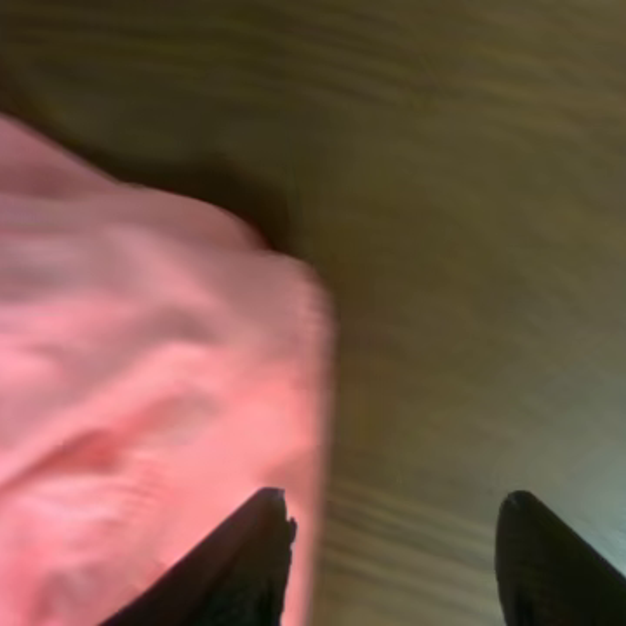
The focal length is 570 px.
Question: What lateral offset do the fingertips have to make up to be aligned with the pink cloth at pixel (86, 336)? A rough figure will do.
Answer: 9 centimetres to the left to line up with the pink cloth at pixel (86, 336).

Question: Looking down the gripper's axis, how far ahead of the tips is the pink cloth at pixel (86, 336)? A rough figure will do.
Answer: 8 centimetres.

